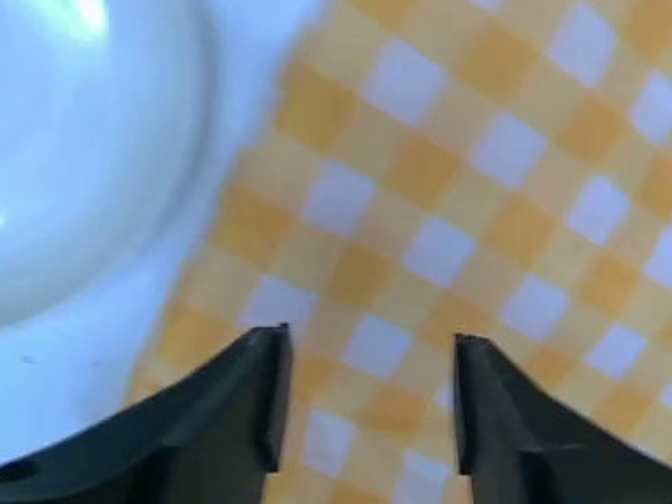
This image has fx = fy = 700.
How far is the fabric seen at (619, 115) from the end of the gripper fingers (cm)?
19.2
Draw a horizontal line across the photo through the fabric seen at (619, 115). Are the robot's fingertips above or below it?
below
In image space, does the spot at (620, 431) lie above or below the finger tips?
below
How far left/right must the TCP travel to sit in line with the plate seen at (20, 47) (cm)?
12.6 to the left
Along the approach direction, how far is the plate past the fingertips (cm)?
13.2
